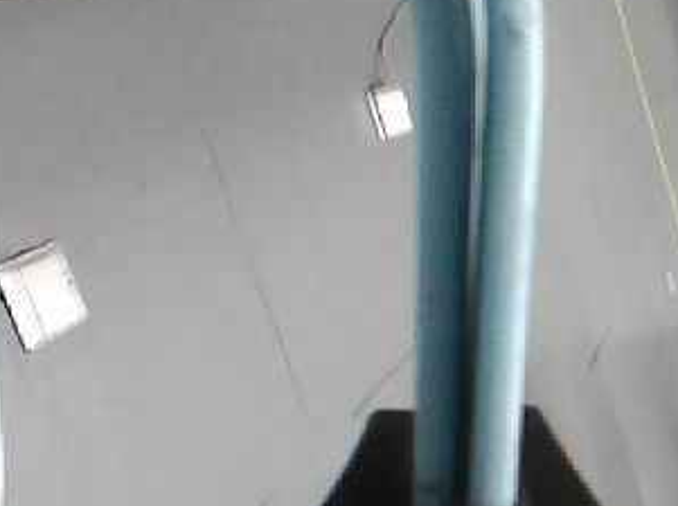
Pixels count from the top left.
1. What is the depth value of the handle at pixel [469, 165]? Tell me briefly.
The camera is 0.3 feet from the handle at pixel [469, 165].
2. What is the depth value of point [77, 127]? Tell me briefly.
The camera is 5.1 feet from point [77, 127].
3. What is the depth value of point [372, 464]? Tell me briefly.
The camera is 0.3 feet from point [372, 464].
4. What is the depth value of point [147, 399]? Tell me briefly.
The camera is 5.1 feet from point [147, 399].
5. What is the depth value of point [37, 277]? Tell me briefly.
The camera is 4.7 feet from point [37, 277].
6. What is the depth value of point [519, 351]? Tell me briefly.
The camera is 0.3 feet from point [519, 351].
